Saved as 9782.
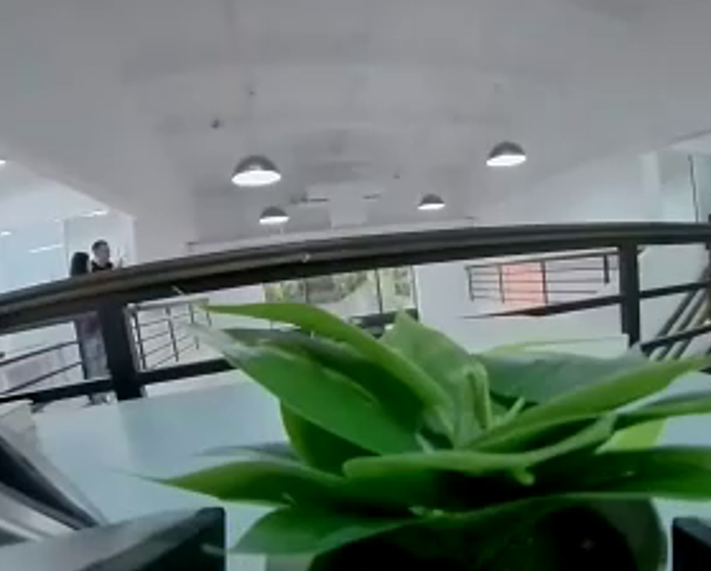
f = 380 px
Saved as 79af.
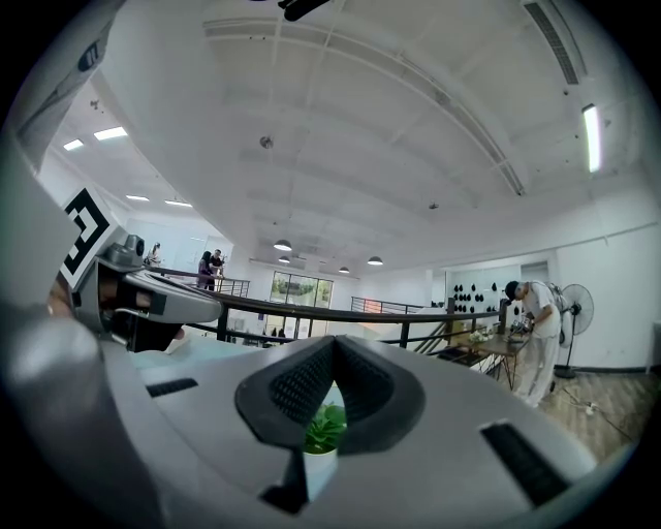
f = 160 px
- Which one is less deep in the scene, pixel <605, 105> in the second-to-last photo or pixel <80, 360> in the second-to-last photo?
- pixel <80, 360> in the second-to-last photo
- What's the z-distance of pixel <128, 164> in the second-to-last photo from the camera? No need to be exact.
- 4.4 m
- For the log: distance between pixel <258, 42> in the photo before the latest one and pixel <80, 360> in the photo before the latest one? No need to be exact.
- 3.4 m
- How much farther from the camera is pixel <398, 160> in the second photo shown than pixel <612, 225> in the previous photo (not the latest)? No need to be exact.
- 1.5 m
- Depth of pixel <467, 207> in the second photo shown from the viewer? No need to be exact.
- 3.2 m
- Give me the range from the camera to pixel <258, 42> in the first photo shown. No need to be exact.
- 3.7 m
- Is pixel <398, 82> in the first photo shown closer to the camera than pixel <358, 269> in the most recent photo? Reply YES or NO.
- YES
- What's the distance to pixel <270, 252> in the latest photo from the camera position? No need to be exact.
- 6.6 m
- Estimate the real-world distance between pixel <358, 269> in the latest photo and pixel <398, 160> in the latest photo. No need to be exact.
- 5.4 m
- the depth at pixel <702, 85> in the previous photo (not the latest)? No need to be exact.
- 2.6 m
